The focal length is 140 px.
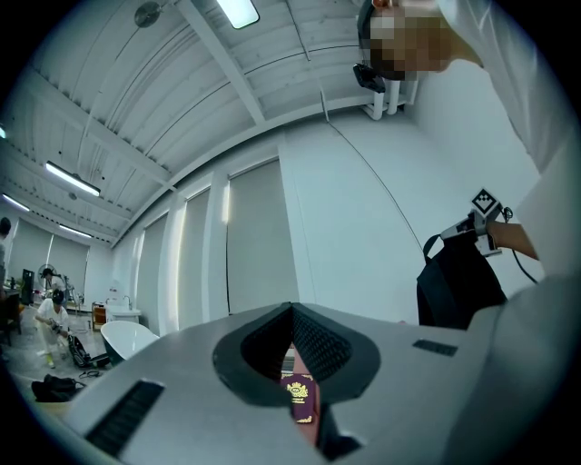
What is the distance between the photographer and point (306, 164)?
1.129 meters

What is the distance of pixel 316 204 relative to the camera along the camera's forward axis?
0.980 meters

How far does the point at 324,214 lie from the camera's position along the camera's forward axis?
0.936m

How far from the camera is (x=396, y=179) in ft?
2.702

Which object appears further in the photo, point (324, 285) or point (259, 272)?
point (259, 272)

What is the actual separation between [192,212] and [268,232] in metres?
1.391

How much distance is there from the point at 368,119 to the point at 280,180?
3.885 feet

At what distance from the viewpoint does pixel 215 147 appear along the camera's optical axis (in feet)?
4.580

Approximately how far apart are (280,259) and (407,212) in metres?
1.014

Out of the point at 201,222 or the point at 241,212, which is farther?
the point at 201,222

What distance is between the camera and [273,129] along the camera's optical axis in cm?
147.3

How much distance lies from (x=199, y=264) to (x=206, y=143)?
1.592 meters

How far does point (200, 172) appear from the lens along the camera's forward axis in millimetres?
1735

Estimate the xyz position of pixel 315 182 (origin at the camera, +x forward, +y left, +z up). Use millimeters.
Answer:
(1044, -213, 401)

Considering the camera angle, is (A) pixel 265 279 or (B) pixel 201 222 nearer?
(A) pixel 265 279

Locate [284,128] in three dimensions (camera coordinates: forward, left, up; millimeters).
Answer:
(1428, 51, 1263)

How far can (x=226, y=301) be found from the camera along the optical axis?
1.196 m

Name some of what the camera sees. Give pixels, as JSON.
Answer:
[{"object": "backpack", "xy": [457, 289]}]
